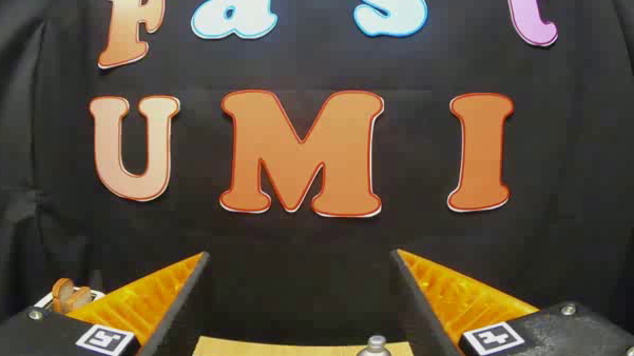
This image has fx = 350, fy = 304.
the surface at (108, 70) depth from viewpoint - 79 centimeters
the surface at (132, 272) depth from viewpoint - 86 centimeters
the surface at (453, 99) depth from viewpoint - 70 centimeters
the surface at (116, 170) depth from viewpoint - 82 centimeters
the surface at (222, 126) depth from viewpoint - 77 centimeters
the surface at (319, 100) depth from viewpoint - 73 centimeters
